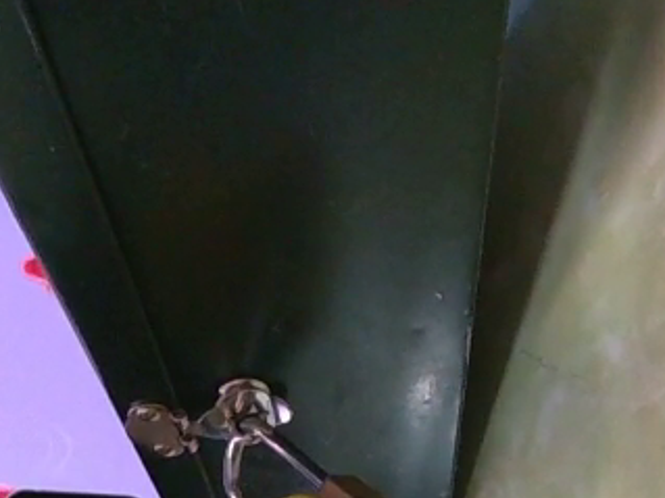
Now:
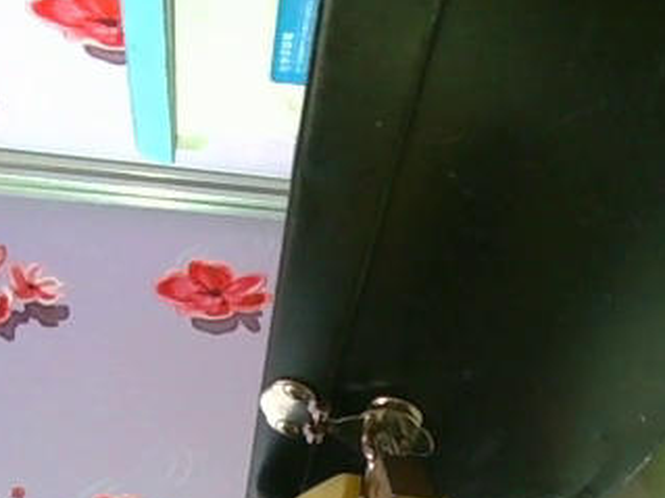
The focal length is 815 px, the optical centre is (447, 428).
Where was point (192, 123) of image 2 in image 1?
hidden
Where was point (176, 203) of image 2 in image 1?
hidden
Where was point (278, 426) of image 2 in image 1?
moved
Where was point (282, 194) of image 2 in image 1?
hidden
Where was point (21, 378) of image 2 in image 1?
out of view
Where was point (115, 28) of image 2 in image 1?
out of view
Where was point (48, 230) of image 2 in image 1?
out of view
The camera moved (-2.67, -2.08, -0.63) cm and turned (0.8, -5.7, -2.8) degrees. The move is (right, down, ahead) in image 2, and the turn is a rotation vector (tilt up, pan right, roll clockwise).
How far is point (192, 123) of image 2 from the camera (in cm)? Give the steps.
In image 1: hidden, so can't triangulate
Estimated depth ≈ 41.7 cm
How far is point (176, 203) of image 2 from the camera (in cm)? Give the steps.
In image 1: hidden, so can't triangulate
Estimated depth ≈ 88.5 cm
